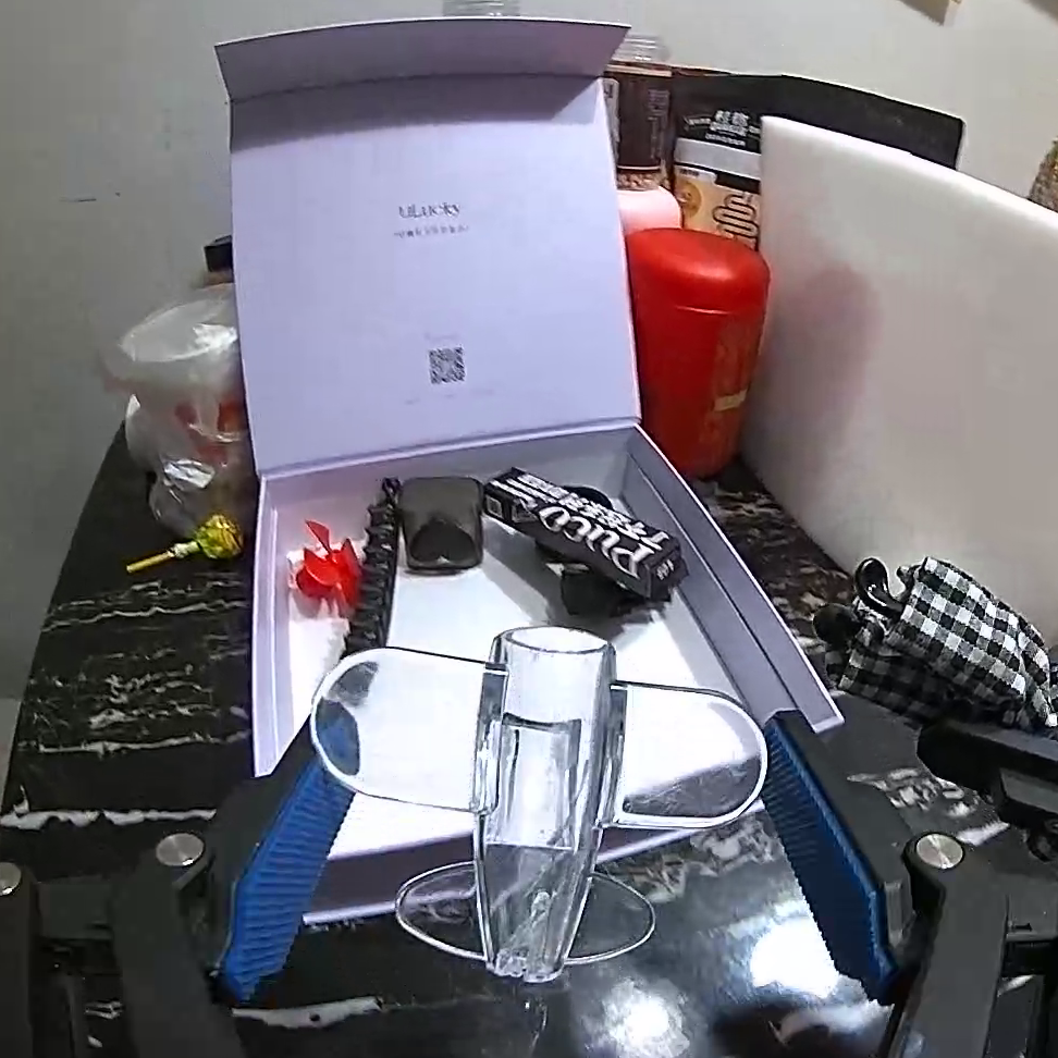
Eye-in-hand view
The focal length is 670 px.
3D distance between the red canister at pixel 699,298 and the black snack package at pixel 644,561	6.6 inches
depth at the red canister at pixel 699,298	14.3 inches
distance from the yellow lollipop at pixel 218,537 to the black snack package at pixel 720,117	17.7 inches
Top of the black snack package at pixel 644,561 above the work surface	2.5 inches
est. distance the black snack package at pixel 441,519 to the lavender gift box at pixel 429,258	5.7 inches
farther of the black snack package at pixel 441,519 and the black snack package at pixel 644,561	the black snack package at pixel 441,519
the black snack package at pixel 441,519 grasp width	1.7 inches
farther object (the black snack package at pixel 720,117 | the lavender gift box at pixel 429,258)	the black snack package
